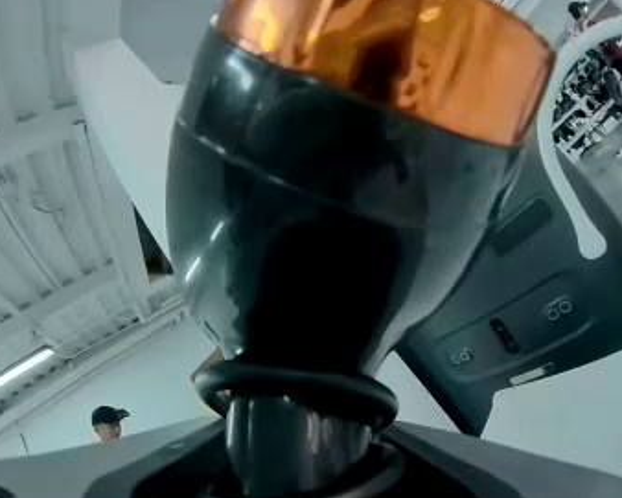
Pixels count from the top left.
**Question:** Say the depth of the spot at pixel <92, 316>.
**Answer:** 9.5 feet

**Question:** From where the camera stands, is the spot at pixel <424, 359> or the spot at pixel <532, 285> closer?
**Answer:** The spot at pixel <532, 285>

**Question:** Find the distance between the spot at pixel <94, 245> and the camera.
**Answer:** 7.4 feet

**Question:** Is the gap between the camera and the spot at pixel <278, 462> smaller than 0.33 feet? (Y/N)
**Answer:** Y

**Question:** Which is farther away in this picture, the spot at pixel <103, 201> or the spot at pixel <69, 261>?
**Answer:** The spot at pixel <69, 261>

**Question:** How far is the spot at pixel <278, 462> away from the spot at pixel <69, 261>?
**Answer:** 10.0 feet

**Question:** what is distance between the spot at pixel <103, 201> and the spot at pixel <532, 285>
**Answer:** 8.0 feet

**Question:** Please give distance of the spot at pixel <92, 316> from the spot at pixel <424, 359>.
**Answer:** 12.5 feet

